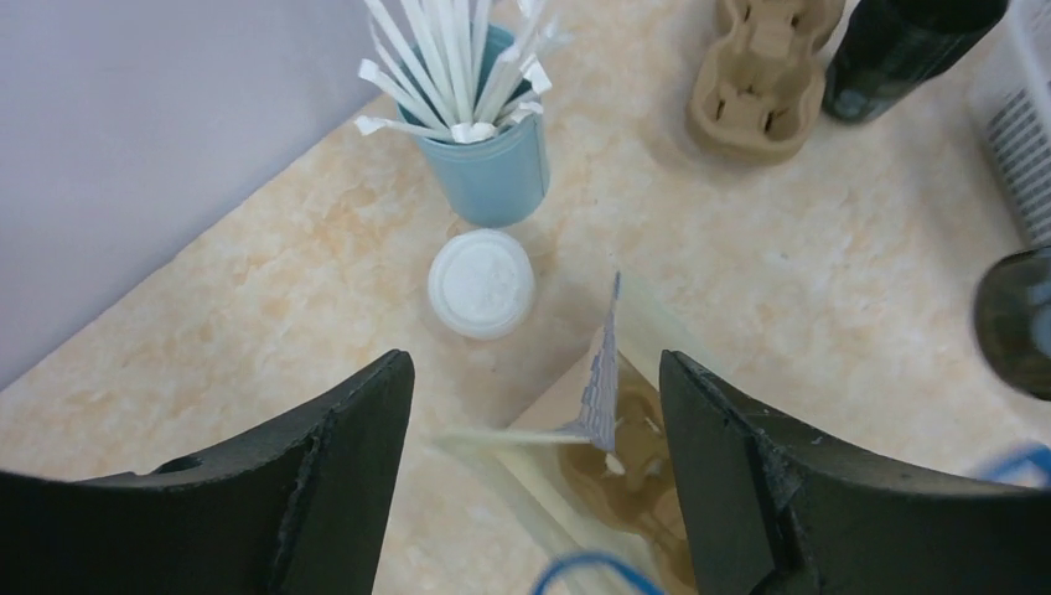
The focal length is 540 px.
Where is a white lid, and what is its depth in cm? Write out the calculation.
Position in the image: (480, 279)
Edge pixels: (480, 229), (480, 339)
Apparent size = 339 − 229 = 110 px
Real size ≈ 9.5 cm
Depth = focal length × real size / apparent size = 540 × 9.5 / 110 = 46.6 cm
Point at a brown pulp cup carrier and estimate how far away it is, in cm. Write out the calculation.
Position in the image: (754, 105)
Edge pixels: (704, 59), (824, 87)
Apparent size = √((824 − 704)² + (87 − 59)²) = 123 px
Real size ≈ 10.2 cm
Depth = focal length × real size / apparent size = 540 × 10.2 / 123 = 44.8 cm
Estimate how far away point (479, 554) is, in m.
0.456
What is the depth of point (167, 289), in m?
0.534
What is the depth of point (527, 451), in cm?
47.2
